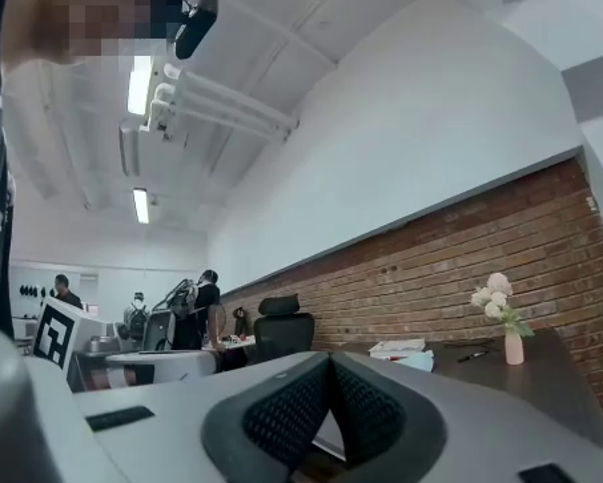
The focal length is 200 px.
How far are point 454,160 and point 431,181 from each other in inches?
5.73

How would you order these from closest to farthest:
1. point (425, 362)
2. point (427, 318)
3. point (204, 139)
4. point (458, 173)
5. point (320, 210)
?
point (425, 362) → point (458, 173) → point (427, 318) → point (320, 210) → point (204, 139)

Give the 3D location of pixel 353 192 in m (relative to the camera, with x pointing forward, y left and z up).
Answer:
(1.231, -0.323, 0.317)

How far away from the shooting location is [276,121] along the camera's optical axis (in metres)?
1.926

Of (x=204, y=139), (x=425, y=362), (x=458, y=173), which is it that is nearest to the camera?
(x=425, y=362)

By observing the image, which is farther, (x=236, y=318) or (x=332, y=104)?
(x=236, y=318)

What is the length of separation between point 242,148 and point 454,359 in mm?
3071

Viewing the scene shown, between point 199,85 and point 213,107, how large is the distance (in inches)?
9.35

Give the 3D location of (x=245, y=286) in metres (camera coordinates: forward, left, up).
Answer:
(2.799, 0.798, -0.630)

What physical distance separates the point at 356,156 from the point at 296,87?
1.289 meters

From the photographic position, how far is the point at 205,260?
4775mm

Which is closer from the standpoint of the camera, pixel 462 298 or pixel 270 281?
pixel 462 298

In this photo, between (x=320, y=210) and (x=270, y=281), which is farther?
(x=270, y=281)

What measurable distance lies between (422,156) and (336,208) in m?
0.646

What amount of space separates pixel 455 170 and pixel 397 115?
0.525 m

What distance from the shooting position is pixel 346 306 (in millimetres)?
1354

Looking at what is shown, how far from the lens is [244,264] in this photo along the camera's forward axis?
2713 mm

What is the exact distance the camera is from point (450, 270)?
2.670 ft

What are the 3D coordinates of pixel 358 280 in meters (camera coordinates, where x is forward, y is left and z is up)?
(1.293, -0.381, -0.260)

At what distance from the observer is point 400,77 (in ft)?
3.230

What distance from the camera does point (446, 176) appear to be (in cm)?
75.3

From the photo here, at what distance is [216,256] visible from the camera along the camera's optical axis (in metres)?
4.178

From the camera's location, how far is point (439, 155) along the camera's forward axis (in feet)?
2.566
